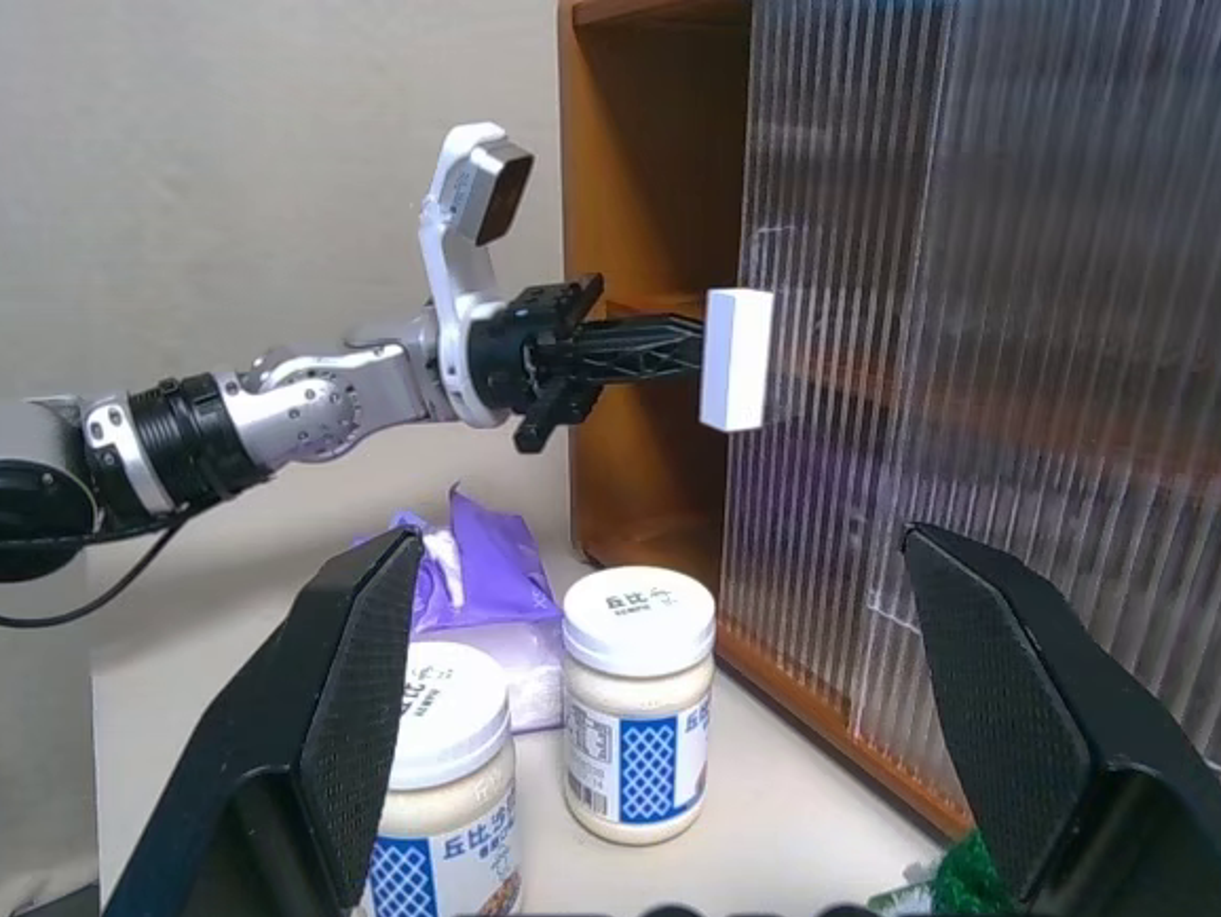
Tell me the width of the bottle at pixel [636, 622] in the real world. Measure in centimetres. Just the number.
5.1
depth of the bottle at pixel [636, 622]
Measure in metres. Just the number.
0.285
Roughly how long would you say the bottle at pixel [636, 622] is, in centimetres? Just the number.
10.2
